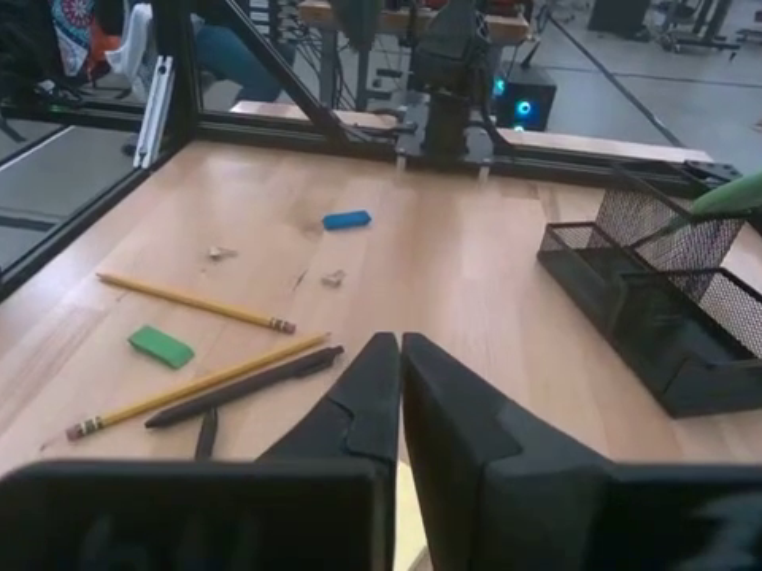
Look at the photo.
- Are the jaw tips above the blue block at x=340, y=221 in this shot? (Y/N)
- N
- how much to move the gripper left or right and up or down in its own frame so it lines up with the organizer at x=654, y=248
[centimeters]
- right 25 centimeters, down 7 centimeters
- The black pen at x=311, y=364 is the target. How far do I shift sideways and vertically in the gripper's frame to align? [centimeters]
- left 4 centimeters, down 13 centimeters
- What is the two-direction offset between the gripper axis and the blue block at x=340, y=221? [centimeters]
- left 2 centimeters, down 8 centimeters
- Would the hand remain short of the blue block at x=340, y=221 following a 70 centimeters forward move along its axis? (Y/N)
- N
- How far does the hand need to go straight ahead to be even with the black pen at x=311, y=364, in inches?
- 9 inches
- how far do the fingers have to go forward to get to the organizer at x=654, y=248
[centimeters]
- 32 centimeters
